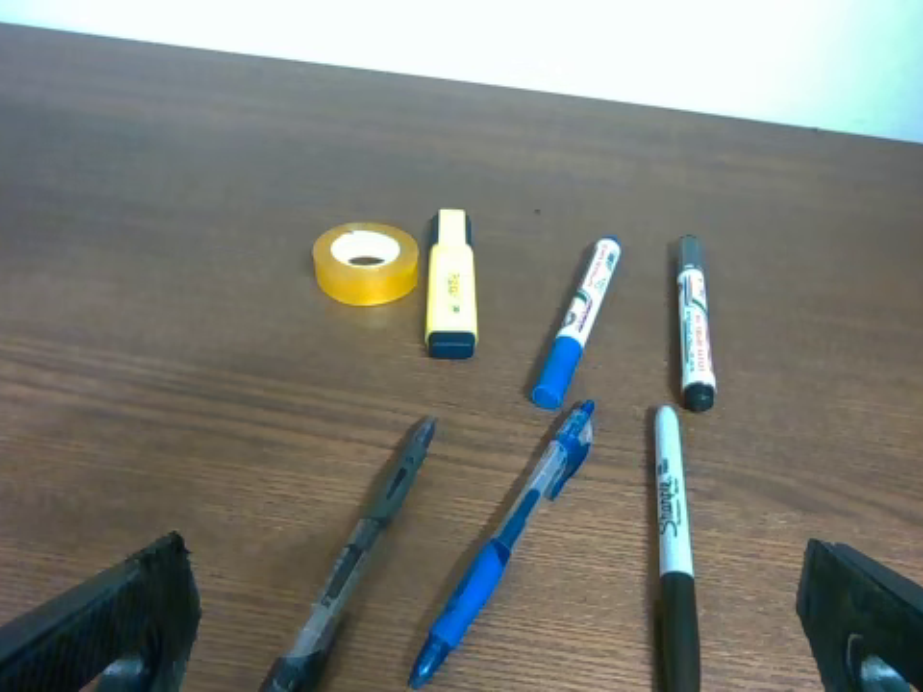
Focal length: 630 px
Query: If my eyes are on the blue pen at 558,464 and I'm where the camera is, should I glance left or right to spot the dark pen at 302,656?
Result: left
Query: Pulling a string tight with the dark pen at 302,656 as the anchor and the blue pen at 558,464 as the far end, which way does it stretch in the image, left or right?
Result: right
